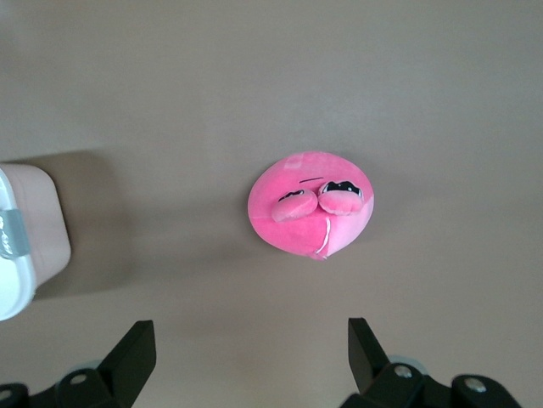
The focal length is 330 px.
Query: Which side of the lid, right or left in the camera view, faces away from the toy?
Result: Left.
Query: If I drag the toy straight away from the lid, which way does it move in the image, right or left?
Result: Right.
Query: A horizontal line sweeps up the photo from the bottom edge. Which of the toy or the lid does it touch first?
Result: The lid.
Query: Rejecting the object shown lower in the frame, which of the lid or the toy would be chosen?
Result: The toy.
